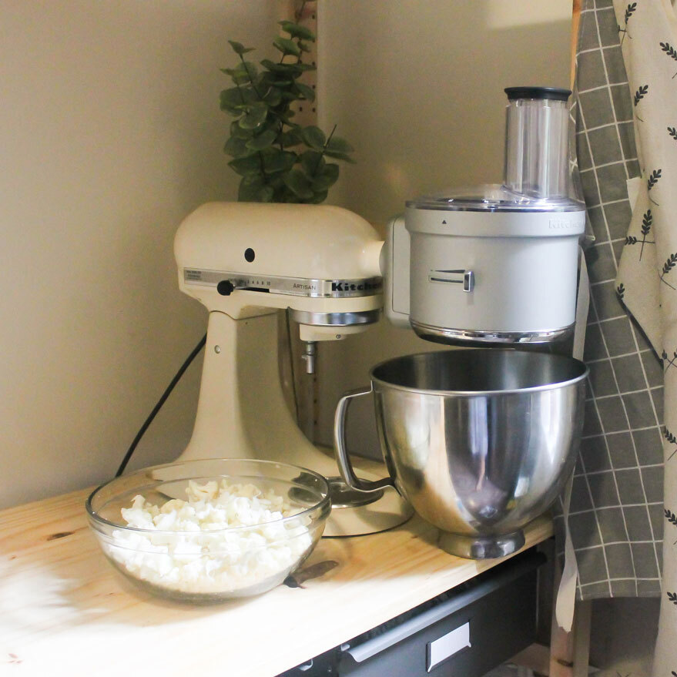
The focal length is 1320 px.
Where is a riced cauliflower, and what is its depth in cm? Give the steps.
Position in the image: (210, 539)
Edges: (107, 548), (306, 532)
Span in pixels = sqrt((306 - 107)^2 + (548 - 532)^2) = 200 px
Actual span: about 19.1 cm
Distance = focal length * actual span / span in pixels = 1320 * 19.1 / 200 = 126.1 cm
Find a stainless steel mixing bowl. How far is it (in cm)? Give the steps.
Position in the image: (474, 439)
Edges: (336, 445), (578, 436)
Span in pixels = sqrt((578 - 336)^2 + (445 - 436)^2) = 242 px
Actual span: about 25.1 cm
Distance = focal length * actual span / span in pixels = 1320 * 25.1 / 242 = 136.9 cm
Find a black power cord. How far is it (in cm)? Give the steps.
Position in the image: (159, 404)
Edges: (115, 474), (206, 334)
Span in pixels = sqrt((206 - 115)^2 + (474 - 334)^2) = 167 px
Actual span: about 20.6 cm
Distance = focal length * actual span / span in pixels = 1320 * 20.6 / 167 = 162.8 cm
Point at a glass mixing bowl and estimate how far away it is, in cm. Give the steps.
Position in the image: (218, 534)
Edges: (94, 533), (329, 514)
Span in pixels = sqrt((329 - 94)^2 + (533 - 514)^2) = 236 px
Actual span: about 22.8 cm
Distance = focal length * actual span / span in pixels = 1320 * 22.8 / 236 = 127.5 cm
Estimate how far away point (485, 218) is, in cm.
130.2
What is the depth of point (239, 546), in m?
1.243
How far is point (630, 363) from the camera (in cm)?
144.6
